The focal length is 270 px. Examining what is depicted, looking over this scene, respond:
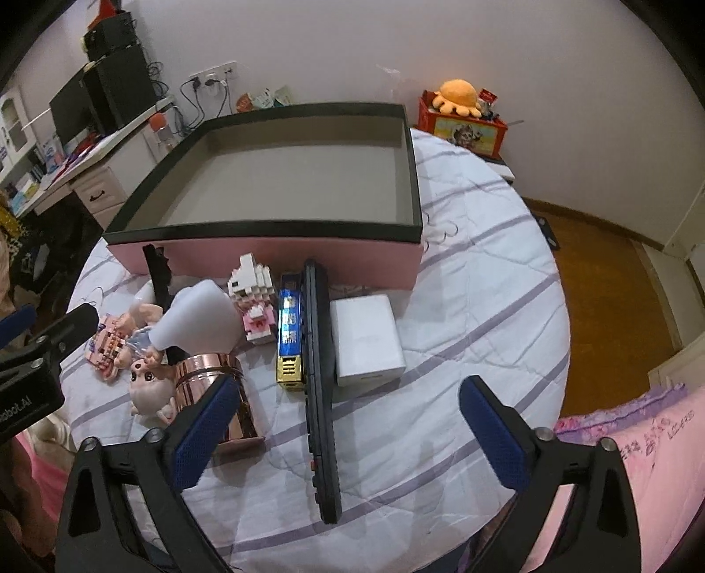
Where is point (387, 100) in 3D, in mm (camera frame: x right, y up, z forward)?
(154, 783, 839)

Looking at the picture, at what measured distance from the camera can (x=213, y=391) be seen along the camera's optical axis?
0.090 meters

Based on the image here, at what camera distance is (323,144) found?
30.8 cm

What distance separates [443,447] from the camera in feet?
0.438

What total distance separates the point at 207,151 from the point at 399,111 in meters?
0.272

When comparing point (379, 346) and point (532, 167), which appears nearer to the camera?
point (379, 346)

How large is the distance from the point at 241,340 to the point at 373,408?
0.099 m

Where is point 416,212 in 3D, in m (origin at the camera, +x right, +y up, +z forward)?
(0.043, 0.056, 0.159)

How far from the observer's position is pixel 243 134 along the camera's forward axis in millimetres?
307

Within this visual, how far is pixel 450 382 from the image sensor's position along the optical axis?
155mm

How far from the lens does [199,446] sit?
7.2 cm

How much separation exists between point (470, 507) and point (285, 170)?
34.7 cm

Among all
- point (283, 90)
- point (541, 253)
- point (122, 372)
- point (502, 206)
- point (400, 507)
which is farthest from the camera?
point (283, 90)

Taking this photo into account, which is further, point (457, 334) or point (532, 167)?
point (532, 167)

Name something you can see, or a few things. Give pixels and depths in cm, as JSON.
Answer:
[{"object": "orange plush", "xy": [459, 94], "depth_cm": 70.2}, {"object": "white charger block", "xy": [367, 340], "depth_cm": 15.4}, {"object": "blue-gold bar", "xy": [289, 340], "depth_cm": 15.9}, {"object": "pink doll", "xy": [149, 388], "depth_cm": 13.1}, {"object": "copper tin", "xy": [209, 368], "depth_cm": 13.1}, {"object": "black remote", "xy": [321, 396], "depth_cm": 11.9}]

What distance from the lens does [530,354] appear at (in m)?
0.159

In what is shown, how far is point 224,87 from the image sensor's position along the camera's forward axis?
32.41 inches

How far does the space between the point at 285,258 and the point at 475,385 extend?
0.455 feet
